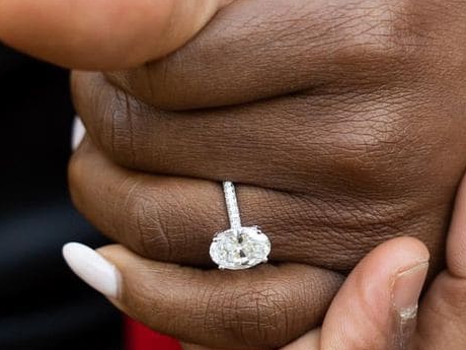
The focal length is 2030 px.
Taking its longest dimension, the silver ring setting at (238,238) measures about 0.019 m.
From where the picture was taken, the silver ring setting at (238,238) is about 0.418 m away.
